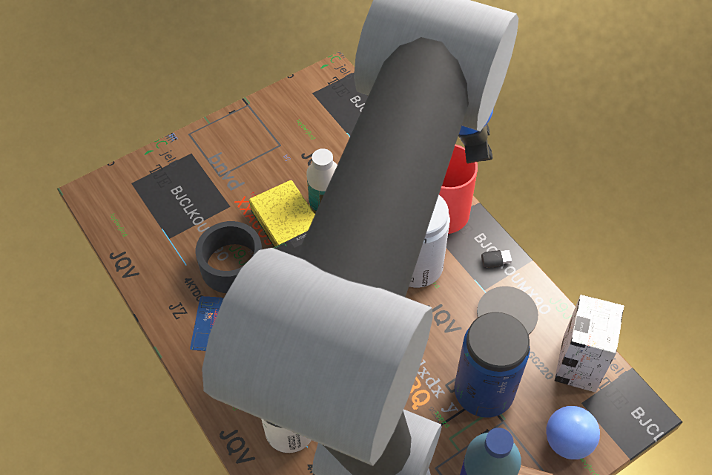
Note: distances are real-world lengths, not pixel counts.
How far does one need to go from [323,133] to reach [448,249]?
0.295 meters

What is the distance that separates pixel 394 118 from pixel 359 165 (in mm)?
55

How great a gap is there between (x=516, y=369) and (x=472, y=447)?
0.381ft

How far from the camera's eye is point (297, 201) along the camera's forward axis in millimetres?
1341

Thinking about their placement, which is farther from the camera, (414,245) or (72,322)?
(72,322)

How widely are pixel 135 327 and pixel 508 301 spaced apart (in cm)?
129.5

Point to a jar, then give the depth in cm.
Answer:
(492, 364), 105.5 cm

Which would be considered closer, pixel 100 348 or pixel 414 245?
pixel 414 245

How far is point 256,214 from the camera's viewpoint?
1339 mm

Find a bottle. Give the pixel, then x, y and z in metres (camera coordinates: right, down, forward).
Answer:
[492, 455], at (0.149, 0.238, 0.971)

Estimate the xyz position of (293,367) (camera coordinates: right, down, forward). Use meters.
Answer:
(-0.037, 0.076, 0.521)

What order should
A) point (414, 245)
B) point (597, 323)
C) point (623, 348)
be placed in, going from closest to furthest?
point (414, 245) → point (597, 323) → point (623, 348)

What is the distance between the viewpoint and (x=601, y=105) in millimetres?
2696

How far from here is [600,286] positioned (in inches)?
92.42

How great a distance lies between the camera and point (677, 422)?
1.175 meters

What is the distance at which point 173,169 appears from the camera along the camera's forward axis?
1415 millimetres

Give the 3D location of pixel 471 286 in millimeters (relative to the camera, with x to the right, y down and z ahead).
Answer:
(168, 71, 1292)

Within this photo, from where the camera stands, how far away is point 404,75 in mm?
701

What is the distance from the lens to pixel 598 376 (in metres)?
1.161
